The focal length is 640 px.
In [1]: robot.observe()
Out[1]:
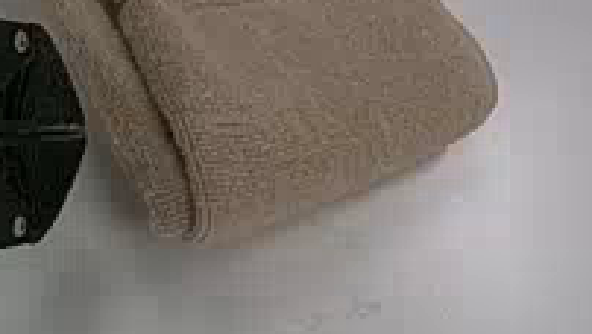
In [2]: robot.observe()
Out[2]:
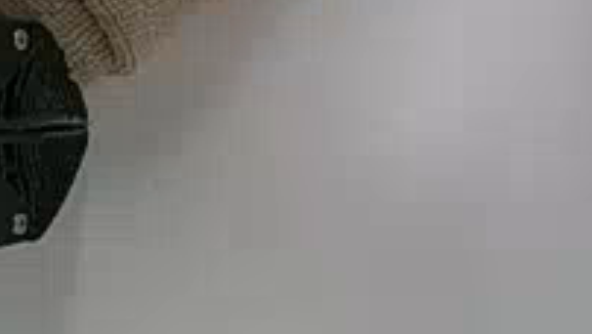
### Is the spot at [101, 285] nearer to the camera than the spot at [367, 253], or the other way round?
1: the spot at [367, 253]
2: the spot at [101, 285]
2: the spot at [101, 285]

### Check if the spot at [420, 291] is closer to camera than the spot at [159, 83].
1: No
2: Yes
1: No

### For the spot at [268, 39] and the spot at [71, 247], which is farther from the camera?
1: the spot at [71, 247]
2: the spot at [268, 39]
2: the spot at [268, 39]

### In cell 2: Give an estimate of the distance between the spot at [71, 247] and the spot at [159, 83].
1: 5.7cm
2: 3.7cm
1: 5.7cm

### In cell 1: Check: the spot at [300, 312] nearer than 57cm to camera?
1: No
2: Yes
2: Yes

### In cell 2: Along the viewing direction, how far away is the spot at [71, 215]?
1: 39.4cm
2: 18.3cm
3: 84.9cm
2: 18.3cm

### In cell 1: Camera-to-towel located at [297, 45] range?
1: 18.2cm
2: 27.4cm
2: 27.4cm

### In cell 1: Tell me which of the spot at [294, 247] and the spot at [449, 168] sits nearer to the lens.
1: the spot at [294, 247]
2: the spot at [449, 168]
1: the spot at [294, 247]

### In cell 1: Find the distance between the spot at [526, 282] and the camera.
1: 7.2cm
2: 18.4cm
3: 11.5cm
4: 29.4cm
4: 29.4cm

